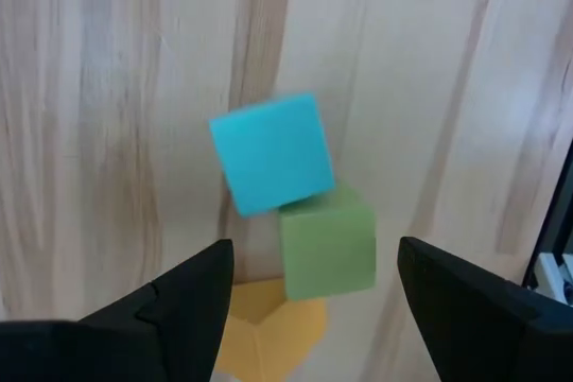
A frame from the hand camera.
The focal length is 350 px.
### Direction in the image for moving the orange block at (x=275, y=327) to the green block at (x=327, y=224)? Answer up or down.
up

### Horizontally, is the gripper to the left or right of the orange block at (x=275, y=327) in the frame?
right

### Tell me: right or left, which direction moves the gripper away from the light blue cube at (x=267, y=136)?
right

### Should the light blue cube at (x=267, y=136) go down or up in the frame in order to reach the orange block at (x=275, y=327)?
down

